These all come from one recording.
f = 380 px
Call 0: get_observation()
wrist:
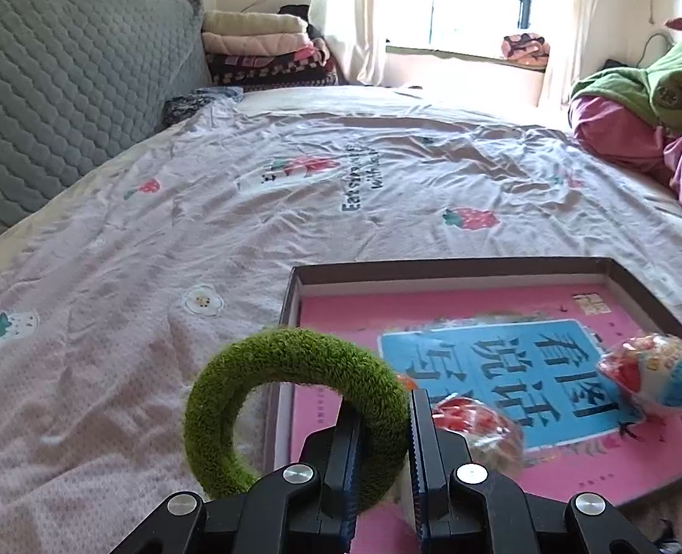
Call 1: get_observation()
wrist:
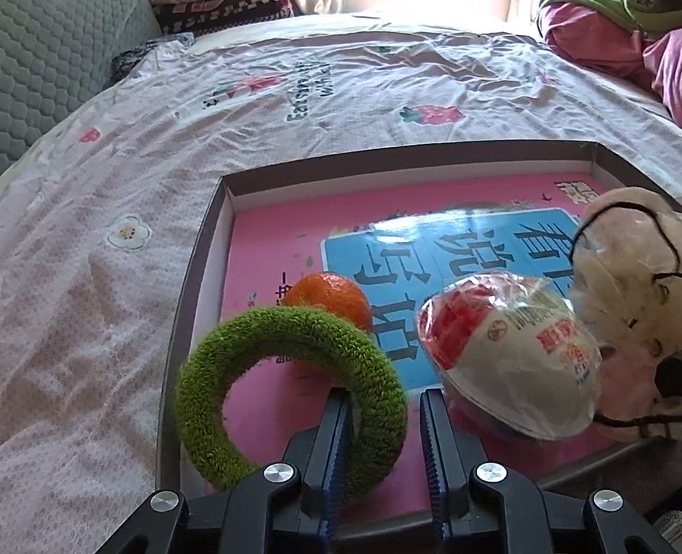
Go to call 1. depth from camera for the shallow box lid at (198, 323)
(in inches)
6.7 in
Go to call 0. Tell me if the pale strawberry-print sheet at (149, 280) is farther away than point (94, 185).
Nope
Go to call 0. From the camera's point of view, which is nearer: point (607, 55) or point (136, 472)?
Point (136, 472)
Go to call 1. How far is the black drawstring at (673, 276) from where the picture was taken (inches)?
4.0 in
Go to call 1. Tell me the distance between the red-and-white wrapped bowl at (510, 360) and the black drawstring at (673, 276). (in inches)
3.0 in
